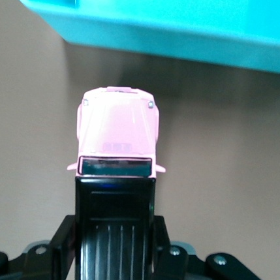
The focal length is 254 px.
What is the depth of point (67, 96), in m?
0.265
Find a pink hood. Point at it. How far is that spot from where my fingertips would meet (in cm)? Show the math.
Where the fingertips would meet: at (115, 229), depth ≈ 16.4 cm
Pink hood: at (117, 127), depth ≈ 15.1 cm
Ahead = object depth − fingertip depth = 15.1 − 16.4 = -1.3 cm
Right of the fingertips ≈ 0.2 cm
Down from the fingertips ≈ -6.6 cm
Straight-line distance = √(ahead² + right² + down²) = √((-1.3)² + 0.2² + (-6.6)²) = 6.7 cm
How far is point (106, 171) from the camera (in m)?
0.142
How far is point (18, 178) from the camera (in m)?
0.266
